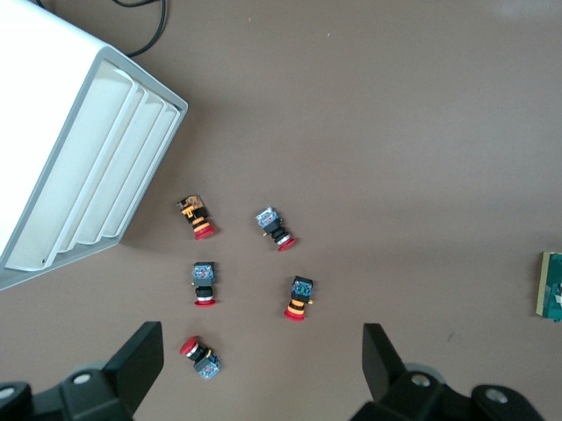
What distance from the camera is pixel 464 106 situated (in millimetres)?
601

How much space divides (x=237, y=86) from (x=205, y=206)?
22.1 cm

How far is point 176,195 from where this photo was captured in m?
0.62

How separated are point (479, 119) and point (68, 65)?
623 millimetres

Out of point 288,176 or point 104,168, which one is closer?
point 104,168

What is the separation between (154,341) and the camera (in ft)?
0.47

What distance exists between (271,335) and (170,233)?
27.0 cm

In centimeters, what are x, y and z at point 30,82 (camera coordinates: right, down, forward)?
(-24.0, -12.5, 32.0)

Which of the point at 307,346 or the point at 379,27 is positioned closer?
the point at 379,27

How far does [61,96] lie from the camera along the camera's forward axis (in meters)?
0.32

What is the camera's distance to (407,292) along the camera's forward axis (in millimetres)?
639

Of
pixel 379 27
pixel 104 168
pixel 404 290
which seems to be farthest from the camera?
pixel 404 290

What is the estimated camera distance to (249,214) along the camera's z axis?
0.62 meters

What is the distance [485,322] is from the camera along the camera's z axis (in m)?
0.65

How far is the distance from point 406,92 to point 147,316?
0.63 m

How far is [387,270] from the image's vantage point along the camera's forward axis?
2.081 feet

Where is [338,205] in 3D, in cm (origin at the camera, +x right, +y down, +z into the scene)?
(10.0, -1.6, 62.1)

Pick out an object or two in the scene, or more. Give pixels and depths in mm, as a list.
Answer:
- red push buttons (298, 299): 608 mm
